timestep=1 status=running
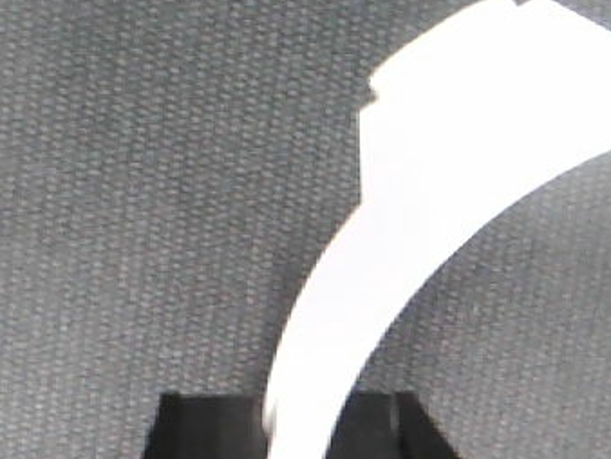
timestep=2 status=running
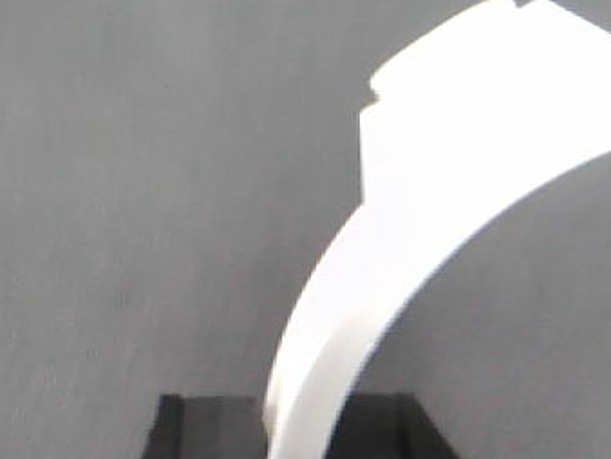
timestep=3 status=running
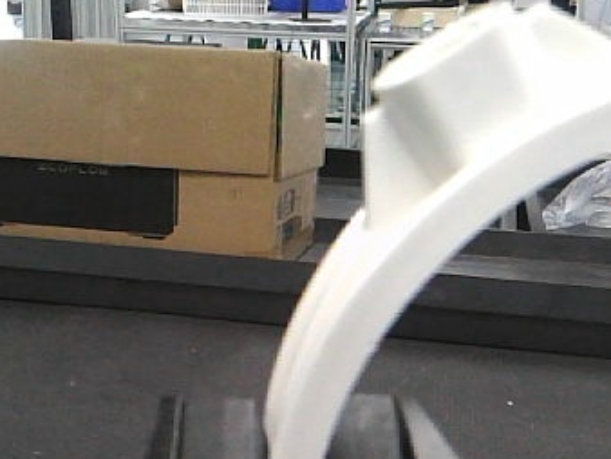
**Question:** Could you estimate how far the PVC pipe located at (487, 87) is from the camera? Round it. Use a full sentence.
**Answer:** In camera coordinates, the PVC pipe located at (487, 87) has a depth of 4 inches.

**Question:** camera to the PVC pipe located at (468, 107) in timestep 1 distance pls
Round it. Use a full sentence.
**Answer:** The distance from the camera to the PVC pipe located at (468, 107) in timestep 1 comes out to 4 inches.

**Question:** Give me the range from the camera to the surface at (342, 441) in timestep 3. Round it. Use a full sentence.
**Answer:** The surface at (342, 441) in timestep 3 has a depth from the camera of 4 inches.

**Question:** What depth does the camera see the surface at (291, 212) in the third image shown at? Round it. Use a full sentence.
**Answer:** The range from the camera to the surface at (291, 212) in the third image shown is 40 inches.

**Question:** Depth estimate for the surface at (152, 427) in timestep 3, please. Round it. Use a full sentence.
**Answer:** The photo places the surface at (152, 427) in timestep 3 at a depth of 30 inches.

